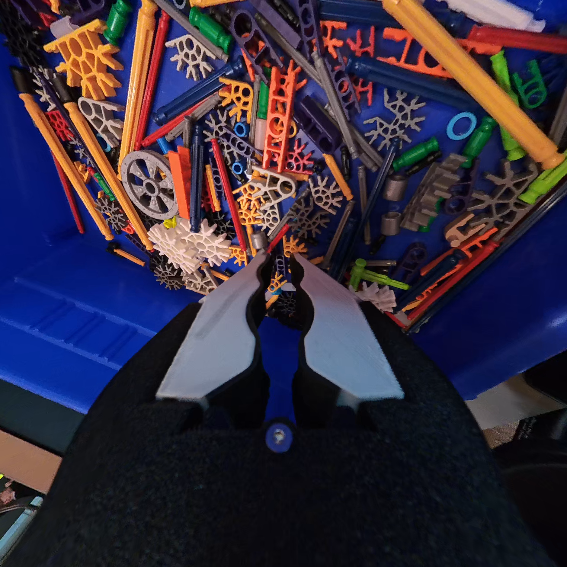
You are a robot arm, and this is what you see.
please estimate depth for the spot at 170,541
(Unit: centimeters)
3.9

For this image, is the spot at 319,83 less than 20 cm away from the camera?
Yes

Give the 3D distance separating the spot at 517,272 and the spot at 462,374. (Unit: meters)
0.051

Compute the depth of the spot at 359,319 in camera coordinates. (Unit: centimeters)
8.7

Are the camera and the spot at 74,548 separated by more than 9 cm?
No

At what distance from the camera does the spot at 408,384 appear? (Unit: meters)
0.066

